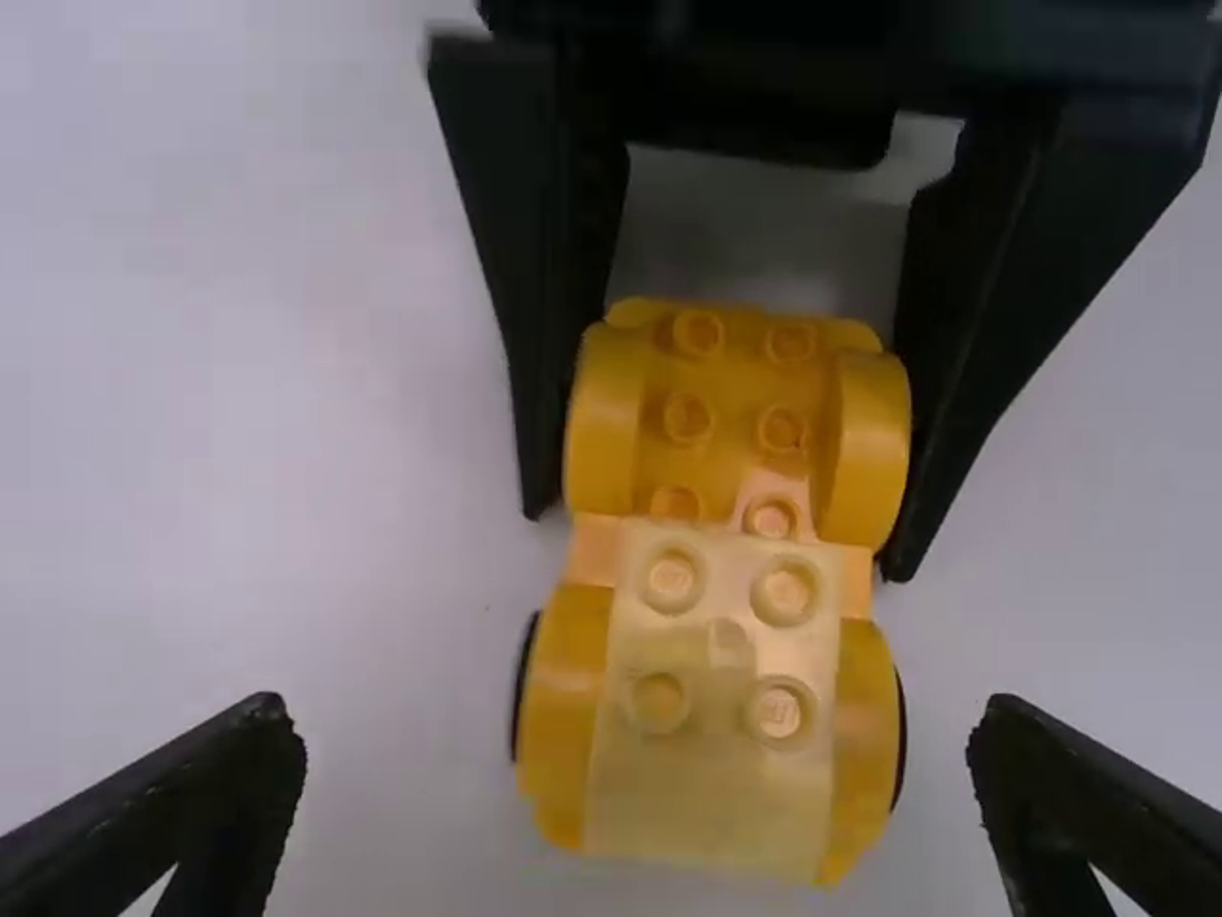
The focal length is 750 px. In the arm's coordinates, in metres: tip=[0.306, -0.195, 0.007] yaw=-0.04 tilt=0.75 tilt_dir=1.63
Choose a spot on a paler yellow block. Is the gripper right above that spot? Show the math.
Paler yellow block: pixel (711, 711)
Where the gripper would land: (638, 731)
Error right in the image ≈ 0.011 m
Error up in the image ≈ 0.002 m
Image right, in the arm's axes = (cos(yaw), sin(yaw)) = (cos(-0.04), sin(-0.04)) = (0.999, -0.040)
Image up, in the arm's axes = (-sin(yaw), cos(yaw)) = (0.040, 0.999)
Move = error right · image right + error up · image up = 0.011 · (0.999, -0.040) + 0.002 · (0.040, 0.999) = (0.011, 0.002) m
New position = tip + move = (0.306, -0.195) + (0.011, 0.002) = (0.317, -0.193) m
Distance to move = √(0.011² + 0.002²) = 0.011 m
Lined up (within 0.02 m)? 0.011 < 0.02, so yes
